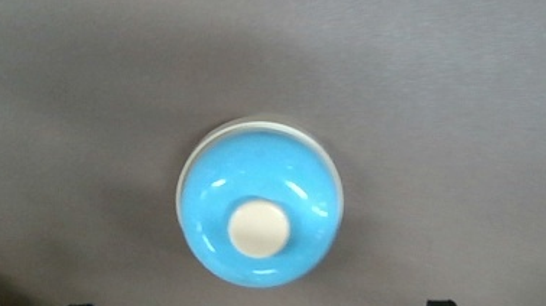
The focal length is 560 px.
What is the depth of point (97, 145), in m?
0.221
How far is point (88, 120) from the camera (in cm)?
21.9
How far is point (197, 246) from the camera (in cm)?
19.9
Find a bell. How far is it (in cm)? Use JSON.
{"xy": [260, 201], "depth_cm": 18.8}
